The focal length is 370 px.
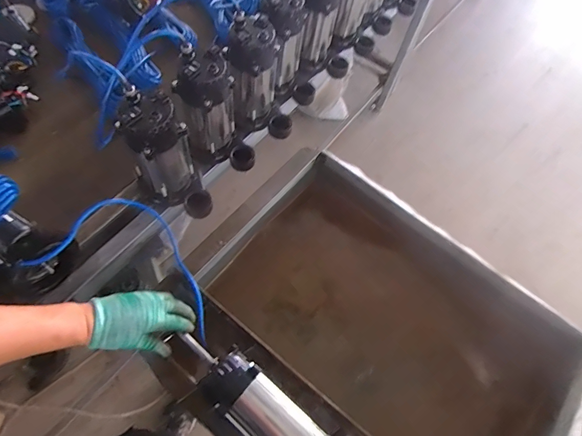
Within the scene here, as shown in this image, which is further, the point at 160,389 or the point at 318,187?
the point at 160,389

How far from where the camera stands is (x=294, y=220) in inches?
37.33

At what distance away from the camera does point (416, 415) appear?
76.1 cm

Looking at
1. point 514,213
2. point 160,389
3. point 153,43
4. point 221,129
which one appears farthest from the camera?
point 514,213

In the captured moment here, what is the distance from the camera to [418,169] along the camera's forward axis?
6.139 feet

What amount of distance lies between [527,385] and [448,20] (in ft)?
6.723

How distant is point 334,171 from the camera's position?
35.32 inches

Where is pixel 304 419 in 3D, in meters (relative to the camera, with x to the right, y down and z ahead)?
(0.020, 0.302, 0.560)

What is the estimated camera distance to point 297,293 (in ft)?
3.112

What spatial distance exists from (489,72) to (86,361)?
2393 millimetres

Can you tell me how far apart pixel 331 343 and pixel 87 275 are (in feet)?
1.815

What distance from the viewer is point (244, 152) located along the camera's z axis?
83.3 cm

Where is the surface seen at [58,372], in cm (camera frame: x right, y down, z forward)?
(-80.7, 53.7, 130.0)

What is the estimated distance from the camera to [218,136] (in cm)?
77.8

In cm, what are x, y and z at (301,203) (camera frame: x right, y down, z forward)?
(2.8, -3.7, 93.9)

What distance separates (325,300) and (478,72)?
5.896 feet

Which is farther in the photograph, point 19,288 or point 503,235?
point 503,235

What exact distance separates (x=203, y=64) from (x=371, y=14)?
639 mm

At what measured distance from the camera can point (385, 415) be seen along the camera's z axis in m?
0.781

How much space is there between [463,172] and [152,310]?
1700 mm

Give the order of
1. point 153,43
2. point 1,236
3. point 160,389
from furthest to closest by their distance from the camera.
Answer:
point 160,389 > point 153,43 > point 1,236

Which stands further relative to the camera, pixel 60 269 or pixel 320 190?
pixel 320 190

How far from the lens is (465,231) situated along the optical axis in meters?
1.798
